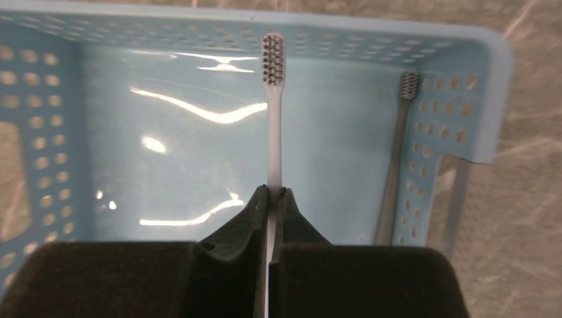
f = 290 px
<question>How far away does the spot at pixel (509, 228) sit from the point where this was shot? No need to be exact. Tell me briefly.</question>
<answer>Approximately 241 millimeters.</answer>
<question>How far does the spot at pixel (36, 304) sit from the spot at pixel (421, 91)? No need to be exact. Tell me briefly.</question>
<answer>I'd say 218 millimeters.</answer>
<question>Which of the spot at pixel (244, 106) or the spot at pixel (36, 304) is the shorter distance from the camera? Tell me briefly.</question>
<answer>The spot at pixel (36, 304).</answer>
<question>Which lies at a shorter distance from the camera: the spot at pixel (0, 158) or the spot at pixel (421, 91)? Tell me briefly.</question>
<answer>It looks like the spot at pixel (421, 91) is nearer.</answer>
